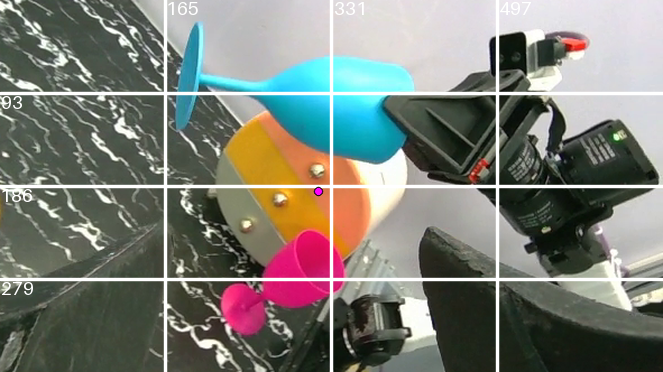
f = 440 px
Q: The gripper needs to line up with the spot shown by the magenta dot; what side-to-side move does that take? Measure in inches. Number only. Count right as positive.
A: 1.0
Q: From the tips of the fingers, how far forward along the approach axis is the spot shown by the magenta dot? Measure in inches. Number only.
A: 10.7
